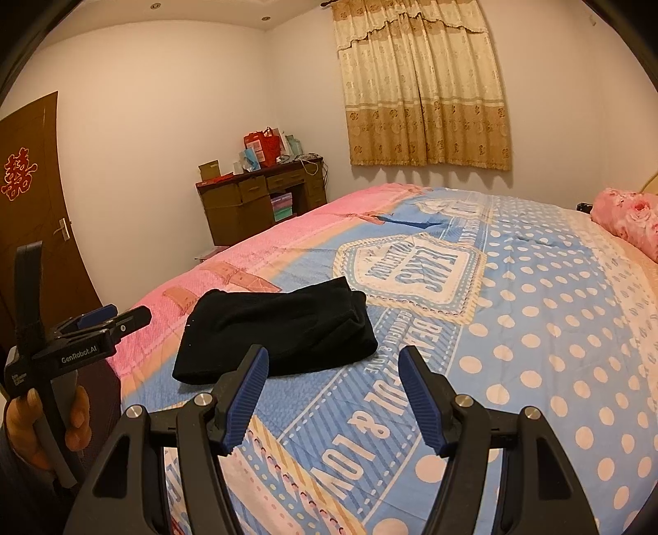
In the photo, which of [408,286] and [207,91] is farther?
[207,91]

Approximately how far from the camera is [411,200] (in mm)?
1005

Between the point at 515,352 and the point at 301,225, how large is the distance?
66.3 centimetres

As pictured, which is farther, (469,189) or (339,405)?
(469,189)

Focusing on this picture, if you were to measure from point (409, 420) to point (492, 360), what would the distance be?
0.468 ft

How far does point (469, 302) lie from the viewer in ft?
1.26

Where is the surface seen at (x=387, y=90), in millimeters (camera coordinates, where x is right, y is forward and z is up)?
(497, 1724, 1709)

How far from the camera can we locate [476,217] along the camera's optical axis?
2.491 feet

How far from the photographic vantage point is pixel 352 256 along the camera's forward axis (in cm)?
57.9

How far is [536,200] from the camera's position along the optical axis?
1517 mm

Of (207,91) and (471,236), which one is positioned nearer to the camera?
(471,236)

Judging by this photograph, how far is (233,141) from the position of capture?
2.11 metres

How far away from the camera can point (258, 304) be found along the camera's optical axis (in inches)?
14.85

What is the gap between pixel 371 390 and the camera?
271 millimetres

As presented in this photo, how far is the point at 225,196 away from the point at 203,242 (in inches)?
22.04

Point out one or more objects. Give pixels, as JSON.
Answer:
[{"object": "brown door", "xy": [32, 206]}]

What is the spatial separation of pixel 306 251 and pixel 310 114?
7.893 ft

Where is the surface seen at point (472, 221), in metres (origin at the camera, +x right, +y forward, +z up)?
(0.464, 0.725, 0.202)
